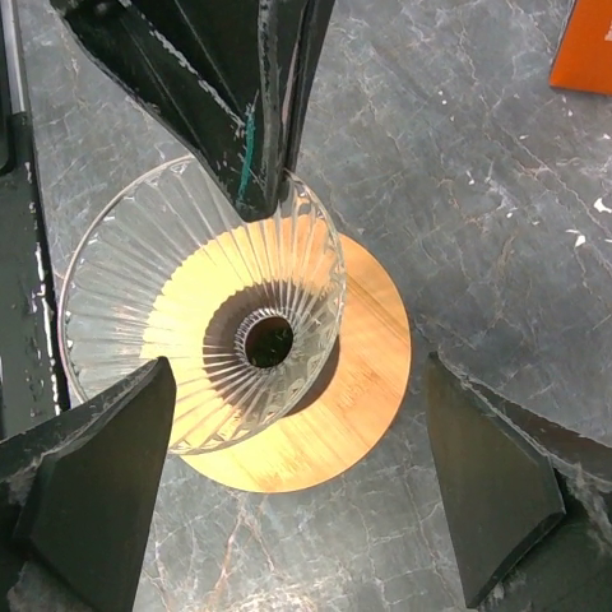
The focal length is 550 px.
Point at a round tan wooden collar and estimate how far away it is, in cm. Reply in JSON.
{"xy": [319, 440], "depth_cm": 22.5}
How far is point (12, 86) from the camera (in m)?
0.436
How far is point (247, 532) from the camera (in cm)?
31.3
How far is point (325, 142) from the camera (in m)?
0.370
